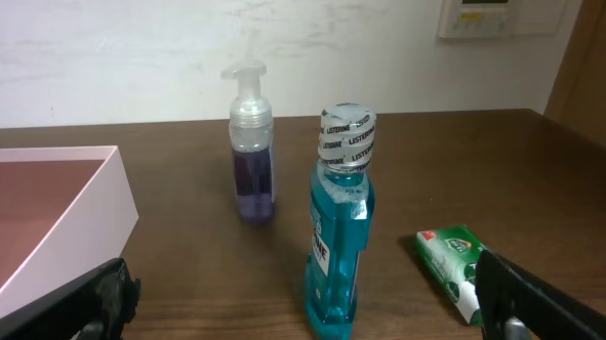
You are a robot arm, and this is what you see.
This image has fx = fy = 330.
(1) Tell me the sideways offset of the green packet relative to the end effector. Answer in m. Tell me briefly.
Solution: Maybe 0.142 metres right.
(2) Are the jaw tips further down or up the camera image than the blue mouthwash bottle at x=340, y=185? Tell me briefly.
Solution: The jaw tips are further down in the camera image.
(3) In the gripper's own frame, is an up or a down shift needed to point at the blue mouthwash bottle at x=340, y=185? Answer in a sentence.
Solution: You'd move down.
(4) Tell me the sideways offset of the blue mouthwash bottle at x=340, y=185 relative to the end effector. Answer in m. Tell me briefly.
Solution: Maybe 0.029 metres right.
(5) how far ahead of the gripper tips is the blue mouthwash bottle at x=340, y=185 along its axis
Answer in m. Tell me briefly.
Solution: About 0.094 metres, forward only.
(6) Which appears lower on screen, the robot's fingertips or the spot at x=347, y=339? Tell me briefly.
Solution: In the shot, the spot at x=347, y=339 appears lower than the robot's fingertips.
